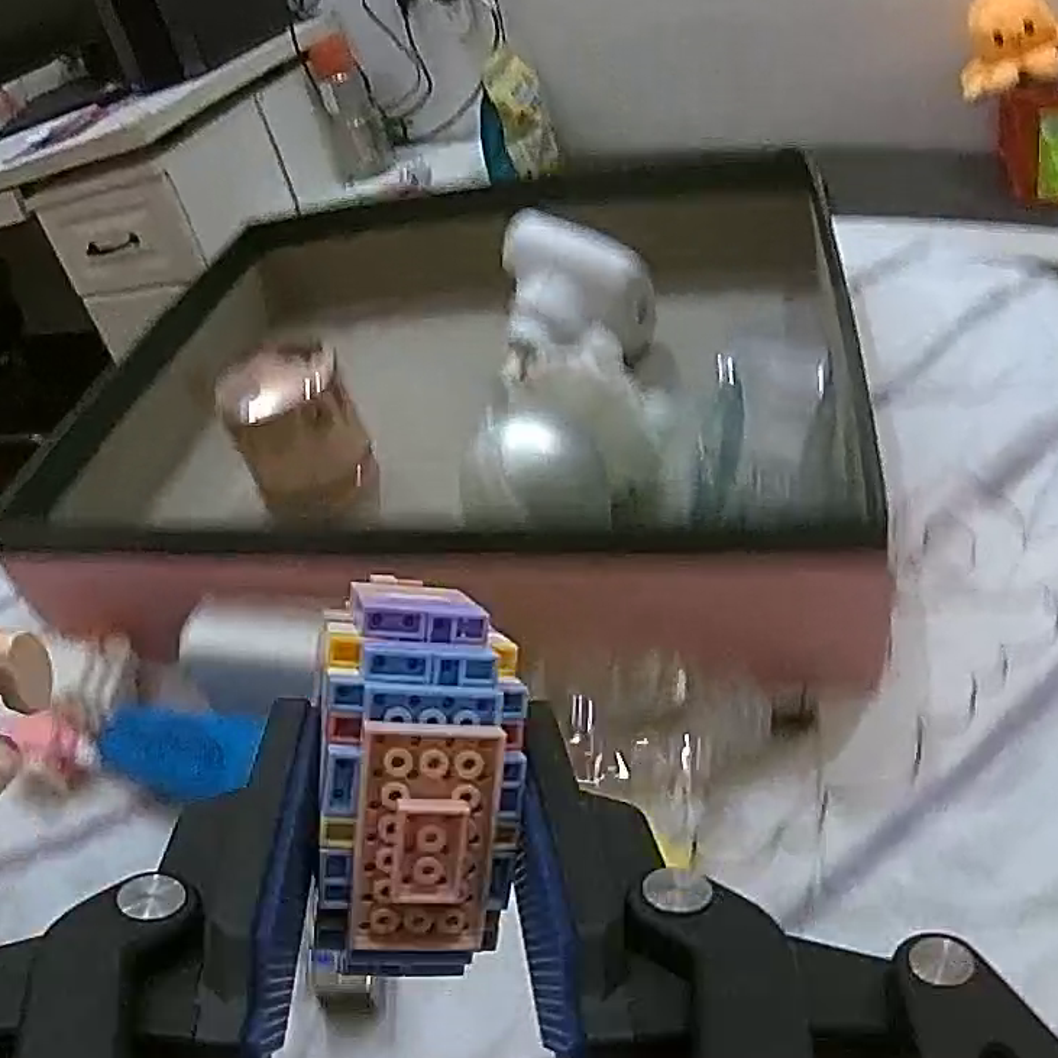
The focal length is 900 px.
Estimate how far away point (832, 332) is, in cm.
25.8
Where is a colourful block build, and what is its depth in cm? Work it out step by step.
Pixel: (419, 692)
Edges: (320, 775), (522, 780)
Apparent size = sqrt((522 - 320)^2 + (780 - 775)^2) = 202 px
Actual size ≈ 2.3 cm
Distance from the camera = focal length * actual size / apparent size = 900 * 2.3 / 202 = 10.2 cm
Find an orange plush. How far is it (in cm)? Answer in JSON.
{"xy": [1021, 39], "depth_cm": 81.8}
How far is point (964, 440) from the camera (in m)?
0.254
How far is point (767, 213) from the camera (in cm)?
34.7
